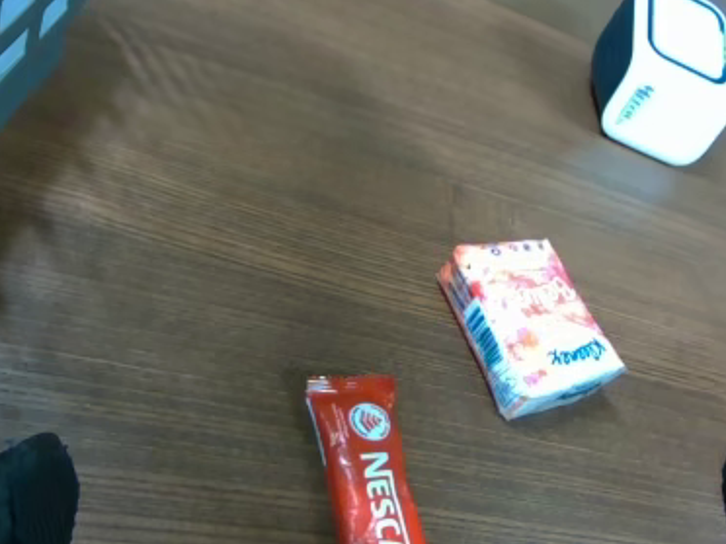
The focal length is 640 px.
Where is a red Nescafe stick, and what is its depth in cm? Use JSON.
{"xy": [373, 511], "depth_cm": 19.7}
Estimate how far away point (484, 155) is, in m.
0.387
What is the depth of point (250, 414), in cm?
21.7
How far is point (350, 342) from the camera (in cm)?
25.4
